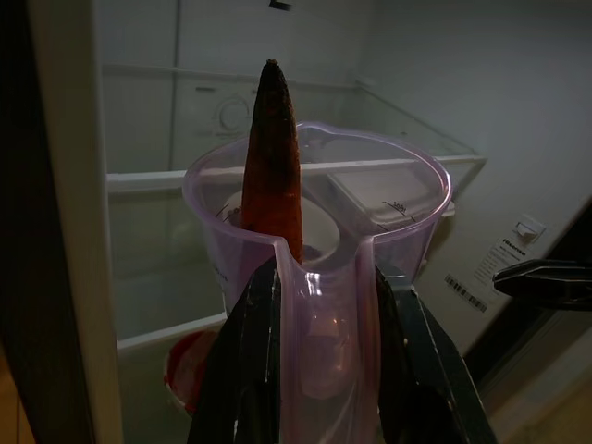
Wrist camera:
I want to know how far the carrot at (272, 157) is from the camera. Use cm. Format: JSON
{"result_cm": 11.2}
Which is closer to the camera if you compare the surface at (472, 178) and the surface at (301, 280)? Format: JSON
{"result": "surface at (301, 280)"}
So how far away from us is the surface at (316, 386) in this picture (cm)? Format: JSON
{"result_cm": 9.7}
